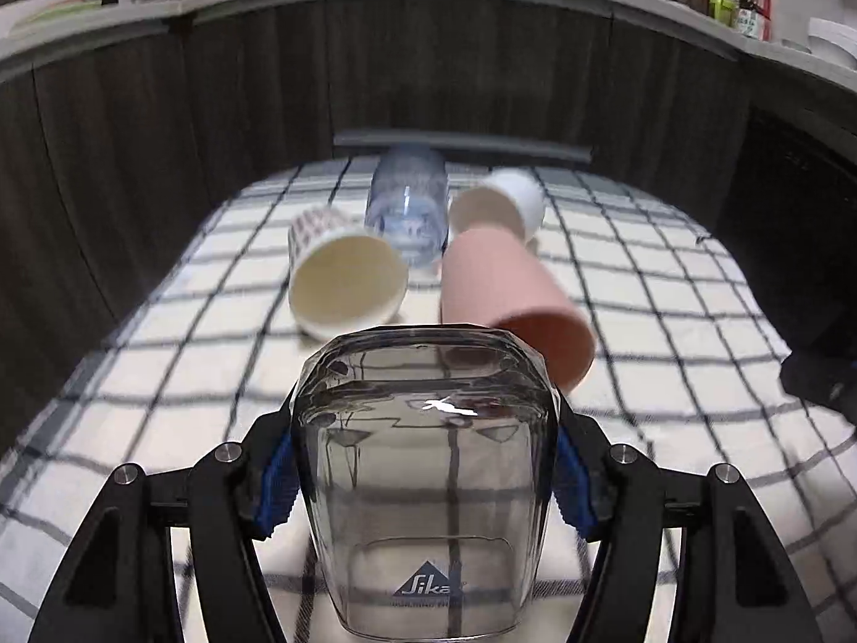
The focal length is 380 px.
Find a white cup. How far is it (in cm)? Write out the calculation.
Position in the image: (349, 280)
Edges: (290, 273), (408, 271)
Apparent span = √((408 - 290)² + (273 - 271)²) = 118 px
Physical span ≈ 7.1 cm
Distance = focal length · physical span / apparent span = 380 · 7.1 / 118 = 22.9 cm
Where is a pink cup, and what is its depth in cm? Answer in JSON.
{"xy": [493, 283], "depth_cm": 18.3}
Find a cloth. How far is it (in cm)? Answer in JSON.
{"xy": [681, 383], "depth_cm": 20.8}
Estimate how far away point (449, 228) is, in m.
0.32
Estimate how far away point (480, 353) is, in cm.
9.1
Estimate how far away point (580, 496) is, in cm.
6.6
